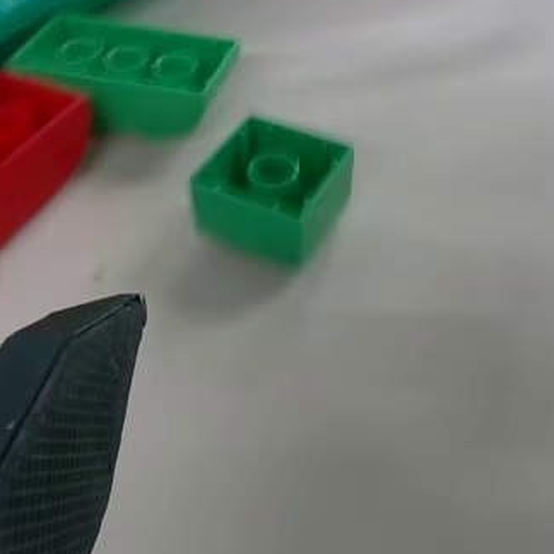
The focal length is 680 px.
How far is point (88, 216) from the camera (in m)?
0.178
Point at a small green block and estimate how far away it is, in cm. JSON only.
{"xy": [149, 81], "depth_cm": 19.3}
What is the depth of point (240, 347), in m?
0.149
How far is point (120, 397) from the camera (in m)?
0.092
